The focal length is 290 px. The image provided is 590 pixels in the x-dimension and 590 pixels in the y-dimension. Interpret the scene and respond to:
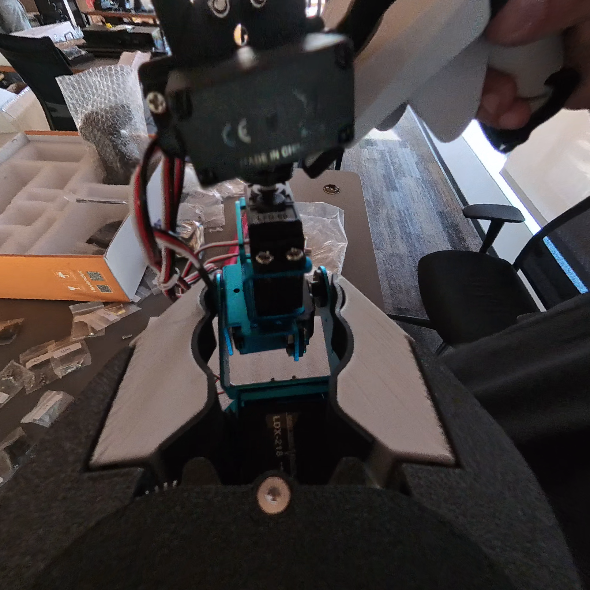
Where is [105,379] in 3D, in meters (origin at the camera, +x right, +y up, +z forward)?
(-0.051, -0.023, 0.075)

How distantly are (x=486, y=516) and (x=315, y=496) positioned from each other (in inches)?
1.22

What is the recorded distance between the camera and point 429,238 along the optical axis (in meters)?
2.21

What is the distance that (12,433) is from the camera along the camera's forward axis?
0.29m

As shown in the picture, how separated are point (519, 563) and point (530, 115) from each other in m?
0.21

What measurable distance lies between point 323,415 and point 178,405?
77 mm

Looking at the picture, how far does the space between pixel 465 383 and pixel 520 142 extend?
23.2cm

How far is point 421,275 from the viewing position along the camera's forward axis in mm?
1414

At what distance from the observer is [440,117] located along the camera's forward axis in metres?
0.12

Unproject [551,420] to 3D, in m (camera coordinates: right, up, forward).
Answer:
(0.203, -0.102, 0.246)

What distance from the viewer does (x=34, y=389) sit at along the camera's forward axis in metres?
0.32

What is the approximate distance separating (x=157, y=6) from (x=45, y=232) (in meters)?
0.47

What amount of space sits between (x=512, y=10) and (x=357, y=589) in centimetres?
16.0

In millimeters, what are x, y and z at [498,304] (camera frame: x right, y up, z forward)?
(824, -42, 1270)

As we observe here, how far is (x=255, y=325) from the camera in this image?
12.3cm

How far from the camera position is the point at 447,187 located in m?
2.68

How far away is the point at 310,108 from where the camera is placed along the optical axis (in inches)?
3.28

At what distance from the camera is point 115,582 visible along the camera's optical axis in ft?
0.13
